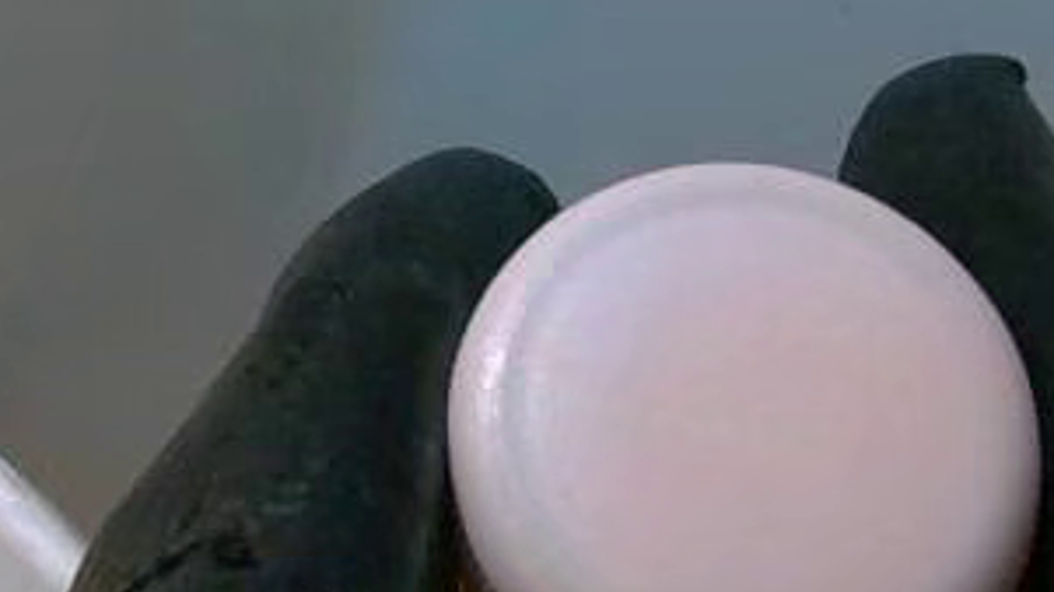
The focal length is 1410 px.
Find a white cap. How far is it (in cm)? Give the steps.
Location: (747, 453)
Edges: (462, 526), (1033, 420)
Apparent span = sqrt((1033 - 462)**2 + (526 - 420)**2) = 581 px
Real span ~ 2.7 cm
Distance from the camera = focal length * real span / apparent span = 1410 * 2.7 / 581 = 6.6 cm
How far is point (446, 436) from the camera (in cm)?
6.8
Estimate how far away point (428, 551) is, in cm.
6.3
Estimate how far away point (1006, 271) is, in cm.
7.4
